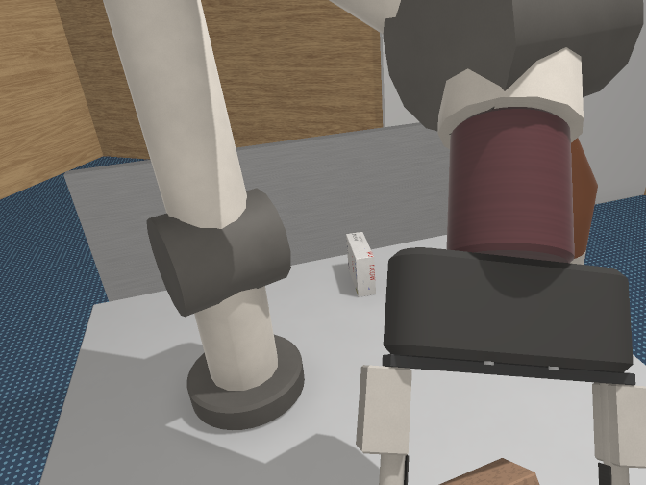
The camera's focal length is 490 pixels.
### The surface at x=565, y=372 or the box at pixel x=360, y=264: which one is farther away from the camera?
box at pixel x=360, y=264

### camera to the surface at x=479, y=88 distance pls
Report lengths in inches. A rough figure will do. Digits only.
10

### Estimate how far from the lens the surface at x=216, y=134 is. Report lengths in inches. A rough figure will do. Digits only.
19

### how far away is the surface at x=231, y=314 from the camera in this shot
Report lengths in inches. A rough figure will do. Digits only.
21

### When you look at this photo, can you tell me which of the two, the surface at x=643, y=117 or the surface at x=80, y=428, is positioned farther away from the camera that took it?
surface at x=643, y=117

